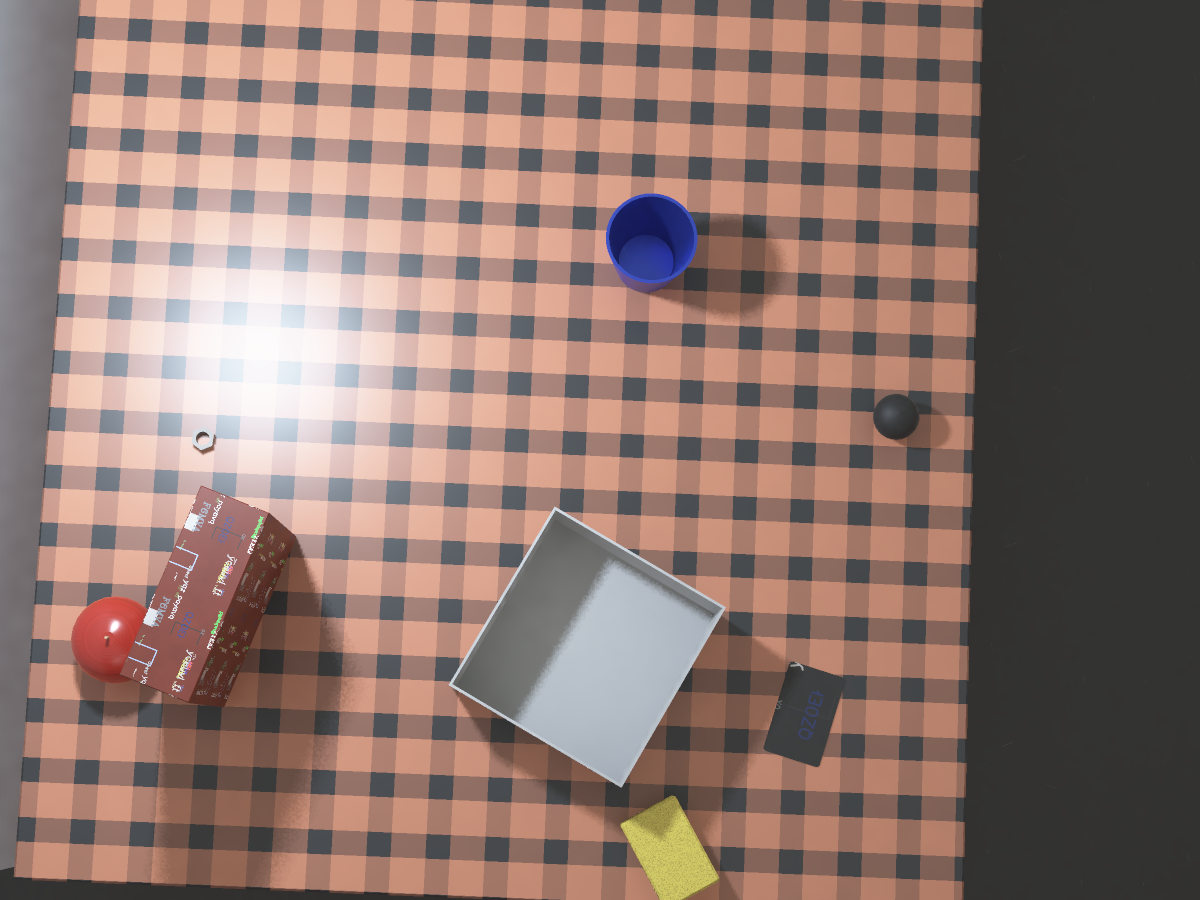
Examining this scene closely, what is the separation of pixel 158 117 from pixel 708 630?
71.0cm

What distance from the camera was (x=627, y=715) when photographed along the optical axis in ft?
6.850

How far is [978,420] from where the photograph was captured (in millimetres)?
3050

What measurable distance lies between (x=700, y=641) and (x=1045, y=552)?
1.091 meters

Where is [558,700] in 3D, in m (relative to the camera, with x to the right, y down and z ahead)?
(-0.038, 0.230, 2.088)

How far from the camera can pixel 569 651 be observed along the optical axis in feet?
6.869

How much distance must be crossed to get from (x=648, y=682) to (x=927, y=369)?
0.394m

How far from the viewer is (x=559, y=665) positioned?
2092mm

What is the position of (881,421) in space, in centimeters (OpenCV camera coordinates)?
(25.9, -2.6, 209.8)

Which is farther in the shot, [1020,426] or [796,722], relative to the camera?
[1020,426]

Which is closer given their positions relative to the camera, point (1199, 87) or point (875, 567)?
point (875, 567)

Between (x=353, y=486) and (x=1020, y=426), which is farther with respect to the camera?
(x=1020, y=426)

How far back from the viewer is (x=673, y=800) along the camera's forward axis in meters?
2.049

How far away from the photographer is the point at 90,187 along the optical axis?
214.0cm

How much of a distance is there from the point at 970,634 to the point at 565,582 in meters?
1.057

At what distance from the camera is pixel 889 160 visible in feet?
7.104

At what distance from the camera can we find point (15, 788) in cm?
238.6
